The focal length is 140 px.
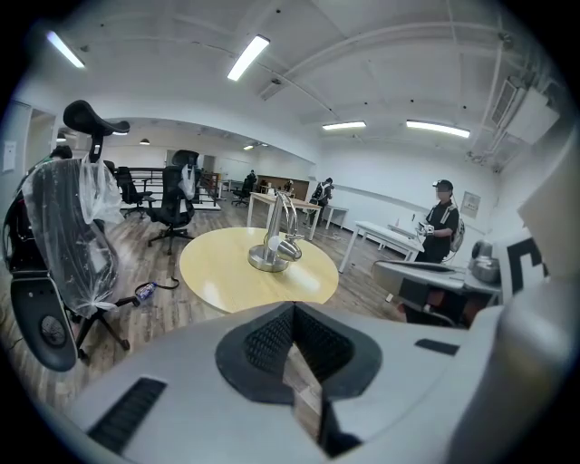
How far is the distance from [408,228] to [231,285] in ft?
14.005

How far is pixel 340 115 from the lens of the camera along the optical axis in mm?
3017

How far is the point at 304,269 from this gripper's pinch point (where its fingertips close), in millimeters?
391

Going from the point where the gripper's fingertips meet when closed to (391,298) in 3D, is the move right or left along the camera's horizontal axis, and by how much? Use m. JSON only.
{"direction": "right", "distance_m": 1.263}

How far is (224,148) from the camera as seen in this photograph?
4.369 metres

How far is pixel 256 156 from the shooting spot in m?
5.024

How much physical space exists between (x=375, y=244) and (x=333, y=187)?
2.149 metres

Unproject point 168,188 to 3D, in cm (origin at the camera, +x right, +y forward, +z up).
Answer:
(-132.5, 113.1, 48.5)

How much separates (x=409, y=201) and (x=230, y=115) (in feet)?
17.229

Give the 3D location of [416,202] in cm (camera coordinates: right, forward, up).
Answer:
(326.5, 278.8, 79.9)

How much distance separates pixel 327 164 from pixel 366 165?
59.15 inches

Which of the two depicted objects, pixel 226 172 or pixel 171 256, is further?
pixel 226 172

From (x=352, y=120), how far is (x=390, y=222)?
10.161 feet

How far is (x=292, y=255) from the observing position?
0.343 m

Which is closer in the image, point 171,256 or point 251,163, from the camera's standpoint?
point 171,256

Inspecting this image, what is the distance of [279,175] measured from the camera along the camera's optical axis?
5800 mm

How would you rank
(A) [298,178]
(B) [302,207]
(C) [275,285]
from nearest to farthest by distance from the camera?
(C) [275,285] → (B) [302,207] → (A) [298,178]

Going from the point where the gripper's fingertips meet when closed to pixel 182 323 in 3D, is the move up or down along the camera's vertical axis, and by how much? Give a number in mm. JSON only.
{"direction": "down", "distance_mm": 602}

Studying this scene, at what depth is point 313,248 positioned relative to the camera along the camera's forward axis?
68.2 centimetres

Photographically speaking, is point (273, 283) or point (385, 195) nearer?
point (273, 283)

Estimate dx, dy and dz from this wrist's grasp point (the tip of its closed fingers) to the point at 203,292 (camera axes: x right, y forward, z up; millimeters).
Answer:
(-221, 172, -90)

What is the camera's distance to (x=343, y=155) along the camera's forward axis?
13.865 feet

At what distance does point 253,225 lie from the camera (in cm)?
301.2

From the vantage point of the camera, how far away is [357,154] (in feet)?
12.598

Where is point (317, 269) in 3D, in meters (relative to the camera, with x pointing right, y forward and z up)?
(0.099, 0.504, -0.140)

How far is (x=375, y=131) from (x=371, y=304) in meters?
4.333

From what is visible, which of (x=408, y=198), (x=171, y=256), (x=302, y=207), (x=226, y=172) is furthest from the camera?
(x=226, y=172)
